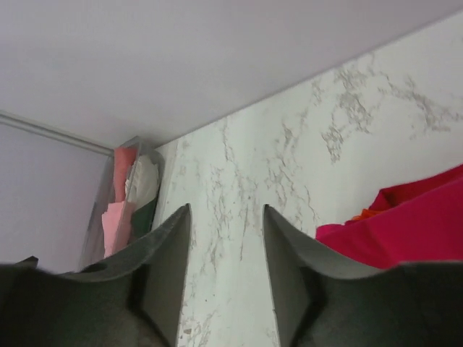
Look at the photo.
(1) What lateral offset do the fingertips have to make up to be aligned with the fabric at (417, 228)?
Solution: Right: 13.7 centimetres.
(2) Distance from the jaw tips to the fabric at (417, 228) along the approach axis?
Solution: About 2.0 centimetres.
